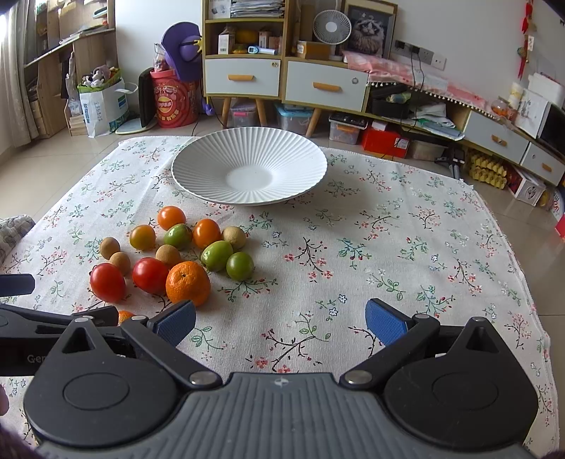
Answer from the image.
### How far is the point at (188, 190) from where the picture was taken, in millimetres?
283 millimetres

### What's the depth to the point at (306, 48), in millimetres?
895 millimetres

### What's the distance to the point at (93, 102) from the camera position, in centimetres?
108 centimetres

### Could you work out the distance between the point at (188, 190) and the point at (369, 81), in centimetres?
104 centimetres

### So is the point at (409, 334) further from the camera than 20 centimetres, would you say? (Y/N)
N

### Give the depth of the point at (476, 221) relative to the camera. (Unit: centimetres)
35 centimetres

